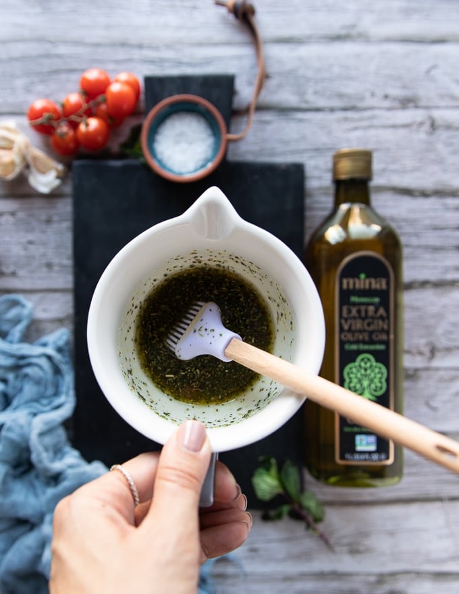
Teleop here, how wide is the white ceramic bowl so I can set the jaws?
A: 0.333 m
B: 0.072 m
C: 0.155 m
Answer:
C
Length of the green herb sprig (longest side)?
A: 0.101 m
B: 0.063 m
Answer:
A
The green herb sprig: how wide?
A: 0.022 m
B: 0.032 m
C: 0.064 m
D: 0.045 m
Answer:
D
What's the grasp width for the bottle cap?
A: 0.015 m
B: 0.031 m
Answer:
B
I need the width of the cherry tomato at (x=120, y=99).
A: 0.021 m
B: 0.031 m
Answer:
B
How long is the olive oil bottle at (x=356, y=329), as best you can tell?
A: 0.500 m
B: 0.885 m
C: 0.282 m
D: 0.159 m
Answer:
C
